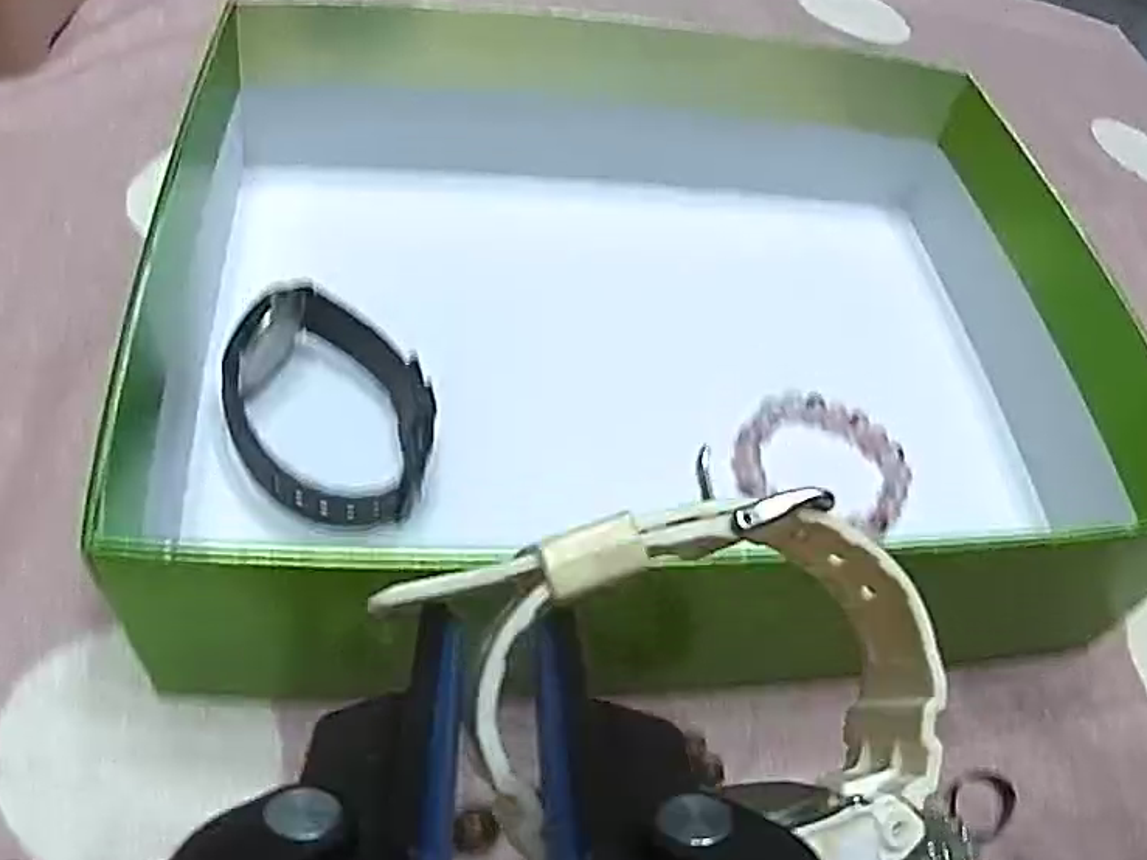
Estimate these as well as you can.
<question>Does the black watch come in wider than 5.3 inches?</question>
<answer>No</answer>
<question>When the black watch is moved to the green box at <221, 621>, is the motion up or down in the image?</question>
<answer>down</answer>
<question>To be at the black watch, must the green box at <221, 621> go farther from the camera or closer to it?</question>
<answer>farther</answer>
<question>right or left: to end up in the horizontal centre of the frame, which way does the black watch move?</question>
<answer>right</answer>
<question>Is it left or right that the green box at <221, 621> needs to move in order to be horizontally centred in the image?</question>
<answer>right</answer>
